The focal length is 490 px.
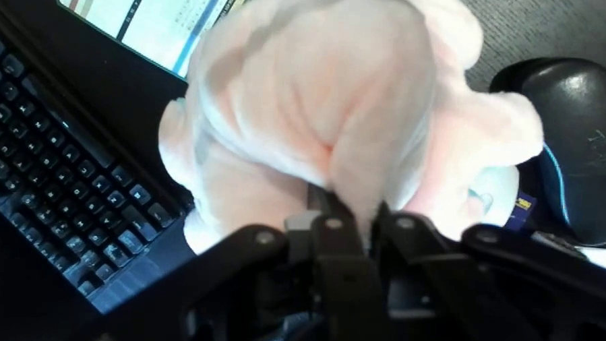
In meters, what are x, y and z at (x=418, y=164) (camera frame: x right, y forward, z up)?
(0.035, 0.158, 0.002)

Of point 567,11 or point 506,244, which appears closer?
point 506,244

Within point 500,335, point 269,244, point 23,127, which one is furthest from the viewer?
point 23,127

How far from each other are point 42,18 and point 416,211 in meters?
0.41

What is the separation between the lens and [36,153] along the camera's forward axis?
0.43 m

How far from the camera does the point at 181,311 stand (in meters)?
0.09

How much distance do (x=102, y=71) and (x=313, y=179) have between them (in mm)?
359

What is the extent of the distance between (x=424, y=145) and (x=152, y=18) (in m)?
0.34

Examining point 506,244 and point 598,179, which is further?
point 598,179

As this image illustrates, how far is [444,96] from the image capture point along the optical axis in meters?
0.17

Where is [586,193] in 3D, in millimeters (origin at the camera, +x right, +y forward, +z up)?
(236, 441, -19)

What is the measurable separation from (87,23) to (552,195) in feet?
1.45

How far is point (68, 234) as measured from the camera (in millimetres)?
442

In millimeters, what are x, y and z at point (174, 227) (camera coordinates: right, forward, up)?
(-123, 464, -54)

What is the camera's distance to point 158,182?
45.2 cm

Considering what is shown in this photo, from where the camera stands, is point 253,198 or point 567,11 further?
point 567,11

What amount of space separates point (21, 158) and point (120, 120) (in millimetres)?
94

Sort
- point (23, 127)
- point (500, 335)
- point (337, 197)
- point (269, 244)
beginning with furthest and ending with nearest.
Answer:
point (23, 127) → point (337, 197) → point (269, 244) → point (500, 335)

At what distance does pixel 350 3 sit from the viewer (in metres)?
0.15

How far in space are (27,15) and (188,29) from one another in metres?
0.15

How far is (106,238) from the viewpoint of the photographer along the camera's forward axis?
0.45m

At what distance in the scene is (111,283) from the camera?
463 mm

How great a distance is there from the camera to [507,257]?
11.9 cm
